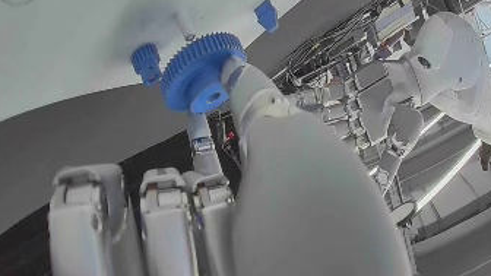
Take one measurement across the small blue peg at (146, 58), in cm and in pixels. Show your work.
Real size ≈ 2.4 cm
Endpoints: (146, 44), (146, 83)
Size in the image = 83 − 44 = 39 px
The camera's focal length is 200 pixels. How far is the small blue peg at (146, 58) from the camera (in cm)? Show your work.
Depth = focal length × real size / size in the image = 200 × 2.4 / 39 = 12.3 cm
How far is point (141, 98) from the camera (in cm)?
20.0
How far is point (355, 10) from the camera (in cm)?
43.7
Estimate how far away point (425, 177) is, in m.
3.479
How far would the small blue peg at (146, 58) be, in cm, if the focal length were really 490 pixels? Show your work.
Depth = focal length × real size / size in the image = 490 × 2.4 / 39 = 30.2 cm
